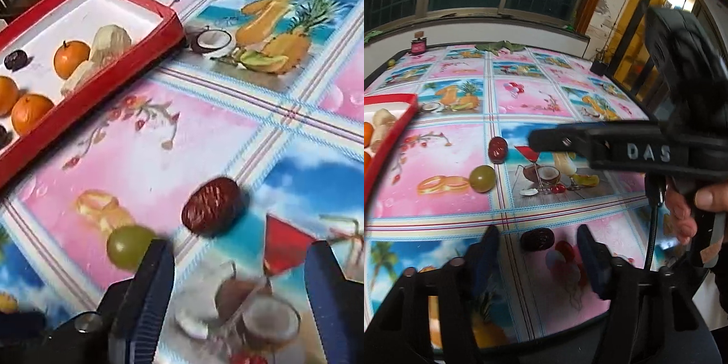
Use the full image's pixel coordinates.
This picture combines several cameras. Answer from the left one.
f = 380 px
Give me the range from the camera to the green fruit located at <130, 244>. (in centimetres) 16.9 cm
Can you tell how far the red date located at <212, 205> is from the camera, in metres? 0.176 m
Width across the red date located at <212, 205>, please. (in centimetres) 3.2 cm
